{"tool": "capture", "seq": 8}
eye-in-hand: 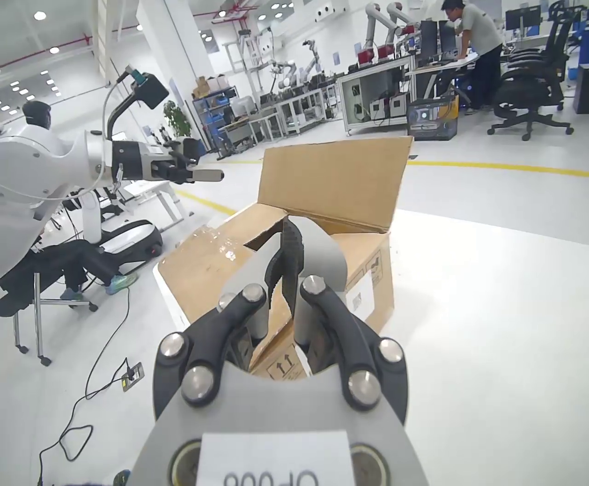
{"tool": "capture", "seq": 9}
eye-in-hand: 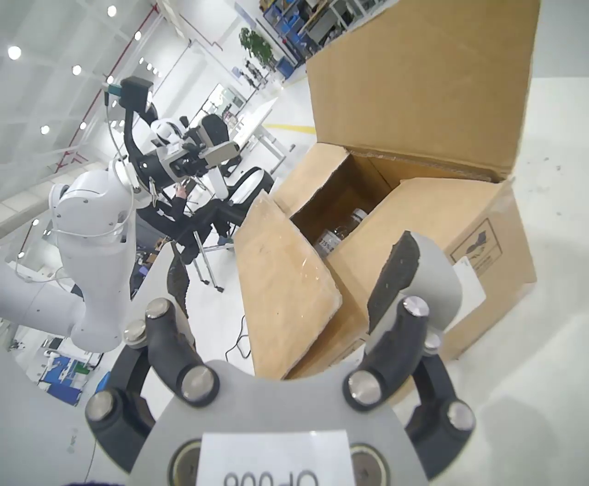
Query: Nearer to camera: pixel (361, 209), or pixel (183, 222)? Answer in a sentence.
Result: Pixel (361, 209) is nearer.
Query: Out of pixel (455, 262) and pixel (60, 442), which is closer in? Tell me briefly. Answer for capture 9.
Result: Pixel (455, 262), it seems.
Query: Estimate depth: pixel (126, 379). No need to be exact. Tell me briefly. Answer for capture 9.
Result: 7 centimeters from the camera.
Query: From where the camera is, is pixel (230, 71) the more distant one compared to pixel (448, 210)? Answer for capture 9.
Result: yes
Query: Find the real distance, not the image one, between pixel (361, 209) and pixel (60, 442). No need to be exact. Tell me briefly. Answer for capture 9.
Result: Roughly 59 centimeters.
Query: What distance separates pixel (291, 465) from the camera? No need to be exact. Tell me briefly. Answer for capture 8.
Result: Approximately 4 centimeters.
